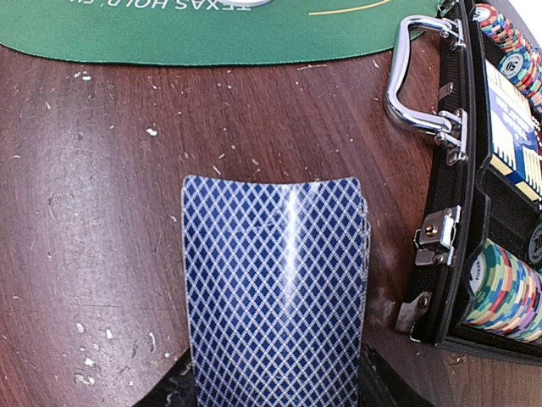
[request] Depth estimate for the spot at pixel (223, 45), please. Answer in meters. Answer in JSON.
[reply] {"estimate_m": 0.131}
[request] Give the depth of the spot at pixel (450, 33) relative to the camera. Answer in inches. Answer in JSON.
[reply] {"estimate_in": 5.8}
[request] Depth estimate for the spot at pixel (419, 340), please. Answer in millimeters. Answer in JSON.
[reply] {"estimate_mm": 98}
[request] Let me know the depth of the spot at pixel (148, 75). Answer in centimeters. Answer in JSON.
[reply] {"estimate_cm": 12.1}
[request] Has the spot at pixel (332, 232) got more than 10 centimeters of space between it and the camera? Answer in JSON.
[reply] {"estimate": false}
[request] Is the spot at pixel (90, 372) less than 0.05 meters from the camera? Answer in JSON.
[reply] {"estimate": false}
